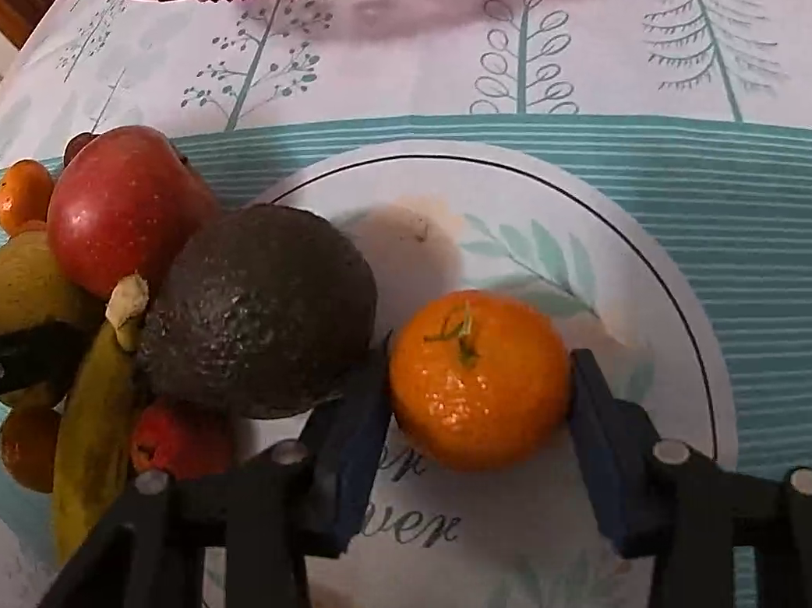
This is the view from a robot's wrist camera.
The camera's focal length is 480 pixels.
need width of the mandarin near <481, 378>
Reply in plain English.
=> I'd say 1.6 in.
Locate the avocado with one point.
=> <259, 307>
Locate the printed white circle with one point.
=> <640, 246>
